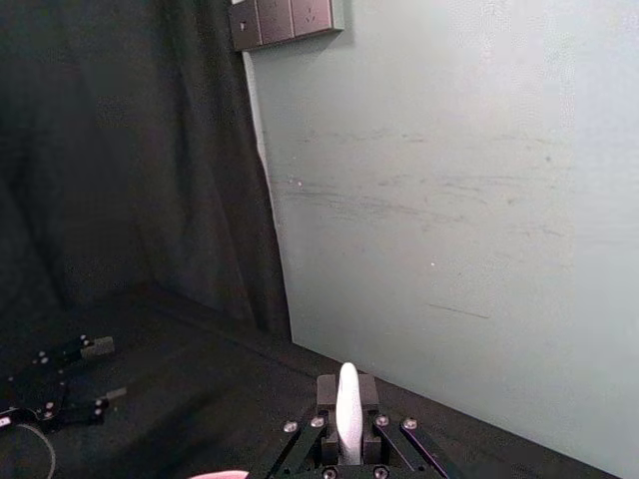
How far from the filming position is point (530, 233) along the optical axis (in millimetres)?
639

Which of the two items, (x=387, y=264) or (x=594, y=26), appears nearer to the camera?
(x=594, y=26)

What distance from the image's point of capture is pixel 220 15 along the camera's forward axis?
81.6 centimetres

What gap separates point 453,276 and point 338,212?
0.277 meters

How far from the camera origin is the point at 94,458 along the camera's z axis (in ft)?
1.502

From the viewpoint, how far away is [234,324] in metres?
0.690

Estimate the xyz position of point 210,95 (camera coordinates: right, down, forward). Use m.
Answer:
(-0.239, -0.318, 0.860)

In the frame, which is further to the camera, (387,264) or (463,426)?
(387,264)

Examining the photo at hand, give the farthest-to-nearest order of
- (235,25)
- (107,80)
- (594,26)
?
1. (235,25)
2. (107,80)
3. (594,26)

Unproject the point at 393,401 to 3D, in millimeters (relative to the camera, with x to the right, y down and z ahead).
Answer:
(92, 200, 484)

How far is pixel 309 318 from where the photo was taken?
41.54 inches

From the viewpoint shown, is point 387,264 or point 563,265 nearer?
point 563,265

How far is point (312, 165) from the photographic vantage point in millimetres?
872

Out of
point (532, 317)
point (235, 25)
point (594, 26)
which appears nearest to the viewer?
point (594, 26)

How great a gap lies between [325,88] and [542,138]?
406 mm

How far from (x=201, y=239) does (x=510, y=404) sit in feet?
2.506

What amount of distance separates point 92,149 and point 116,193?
0.099 meters

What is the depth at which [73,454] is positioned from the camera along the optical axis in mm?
465

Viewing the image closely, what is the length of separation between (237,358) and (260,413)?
0.403 feet

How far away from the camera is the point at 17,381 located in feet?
1.329

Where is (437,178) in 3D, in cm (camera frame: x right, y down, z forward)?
(21.3, -11.1, 70.4)

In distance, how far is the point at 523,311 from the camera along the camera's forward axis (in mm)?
690

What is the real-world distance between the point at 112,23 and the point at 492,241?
80.8 cm
